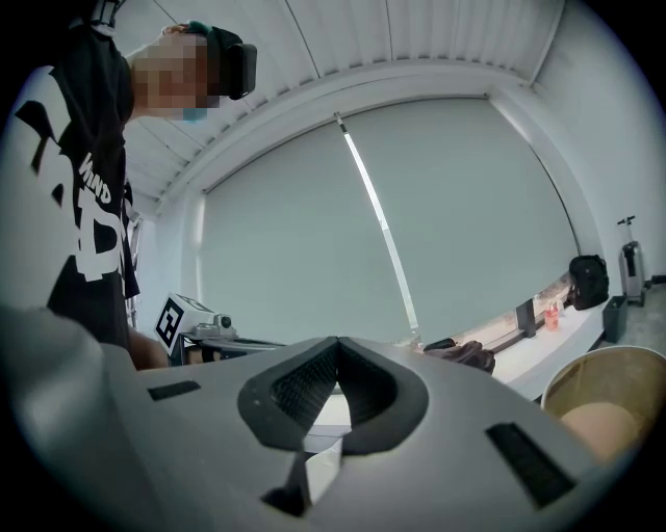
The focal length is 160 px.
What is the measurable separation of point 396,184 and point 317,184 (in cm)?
54.9

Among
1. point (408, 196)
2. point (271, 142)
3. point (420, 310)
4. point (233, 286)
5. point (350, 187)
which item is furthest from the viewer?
point (271, 142)

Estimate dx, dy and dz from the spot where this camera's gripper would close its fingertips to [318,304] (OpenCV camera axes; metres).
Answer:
(-0.104, 0.209, 0.820)

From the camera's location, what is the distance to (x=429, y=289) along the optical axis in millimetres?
776

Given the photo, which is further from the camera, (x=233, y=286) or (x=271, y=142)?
(x=271, y=142)

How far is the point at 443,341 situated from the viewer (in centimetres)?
80.2

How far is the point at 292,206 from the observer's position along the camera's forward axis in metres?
1.094

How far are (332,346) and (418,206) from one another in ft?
3.252

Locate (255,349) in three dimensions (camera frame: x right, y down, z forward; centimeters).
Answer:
(-8.2, 8.9, 13.6)

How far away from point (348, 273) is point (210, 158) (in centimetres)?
189.5

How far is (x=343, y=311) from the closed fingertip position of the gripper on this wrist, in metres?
0.810

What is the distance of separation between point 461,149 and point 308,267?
4.641ft

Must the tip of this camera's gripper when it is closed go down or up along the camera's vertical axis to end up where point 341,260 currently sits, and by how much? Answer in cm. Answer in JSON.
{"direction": "up", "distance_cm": 6.2}

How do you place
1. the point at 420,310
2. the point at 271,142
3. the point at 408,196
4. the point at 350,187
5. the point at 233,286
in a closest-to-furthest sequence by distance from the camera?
the point at 420,310
the point at 408,196
the point at 350,187
the point at 233,286
the point at 271,142

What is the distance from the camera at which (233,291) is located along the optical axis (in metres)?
1.129

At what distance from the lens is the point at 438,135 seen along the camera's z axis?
2.924ft

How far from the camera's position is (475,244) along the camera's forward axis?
0.740 m

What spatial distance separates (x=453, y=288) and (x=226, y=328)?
0.966 m

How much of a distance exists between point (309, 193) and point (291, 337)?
994mm

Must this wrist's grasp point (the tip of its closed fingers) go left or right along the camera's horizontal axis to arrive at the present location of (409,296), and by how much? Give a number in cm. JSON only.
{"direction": "right", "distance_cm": 39.8}

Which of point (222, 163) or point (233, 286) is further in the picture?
point (222, 163)

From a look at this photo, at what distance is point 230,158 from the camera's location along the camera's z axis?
1290 mm

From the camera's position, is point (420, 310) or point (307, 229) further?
point (307, 229)

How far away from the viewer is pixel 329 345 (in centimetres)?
9.5

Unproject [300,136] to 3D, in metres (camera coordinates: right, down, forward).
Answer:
(-0.348, -1.174, 1.226)

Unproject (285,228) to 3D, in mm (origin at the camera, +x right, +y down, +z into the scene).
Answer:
(-369, -241, 1080)

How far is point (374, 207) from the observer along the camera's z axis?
934mm
